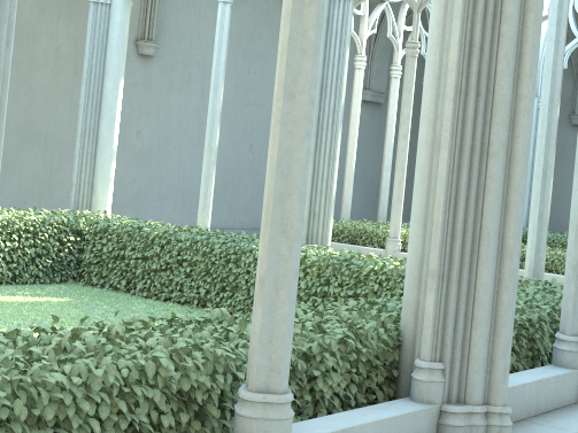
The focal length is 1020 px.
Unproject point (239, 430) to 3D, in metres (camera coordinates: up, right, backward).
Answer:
(-0.89, -0.20, -4.31)

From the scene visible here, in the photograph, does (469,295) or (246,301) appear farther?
(246,301)

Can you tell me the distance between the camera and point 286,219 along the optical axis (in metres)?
4.29

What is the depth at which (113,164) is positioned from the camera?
1432 cm

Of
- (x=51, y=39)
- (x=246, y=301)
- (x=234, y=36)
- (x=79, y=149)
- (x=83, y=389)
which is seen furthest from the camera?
(x=234, y=36)

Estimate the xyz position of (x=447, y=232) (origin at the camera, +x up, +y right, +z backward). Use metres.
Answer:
(-0.08, 0.84, -5.40)

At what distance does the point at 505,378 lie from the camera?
550 cm

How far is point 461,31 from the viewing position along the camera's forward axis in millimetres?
5346

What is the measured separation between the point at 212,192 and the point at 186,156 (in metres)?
8.87

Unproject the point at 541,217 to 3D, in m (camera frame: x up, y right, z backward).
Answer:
(-0.01, 2.56, -10.25)

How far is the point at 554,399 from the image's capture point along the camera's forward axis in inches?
260

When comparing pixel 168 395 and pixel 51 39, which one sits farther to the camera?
pixel 51 39

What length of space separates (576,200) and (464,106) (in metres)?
1.94

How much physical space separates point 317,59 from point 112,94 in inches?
406

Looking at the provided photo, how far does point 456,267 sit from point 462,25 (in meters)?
1.28

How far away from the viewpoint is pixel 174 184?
71.0ft

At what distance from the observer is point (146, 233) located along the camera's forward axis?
12241 millimetres

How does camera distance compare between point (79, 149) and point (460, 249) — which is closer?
point (460, 249)

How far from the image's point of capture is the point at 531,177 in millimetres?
24231

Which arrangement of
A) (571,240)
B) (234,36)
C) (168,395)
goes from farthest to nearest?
(234,36), (571,240), (168,395)

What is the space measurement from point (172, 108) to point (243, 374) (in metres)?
17.1

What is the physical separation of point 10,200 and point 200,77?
5342 millimetres

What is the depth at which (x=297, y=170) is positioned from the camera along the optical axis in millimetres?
4280
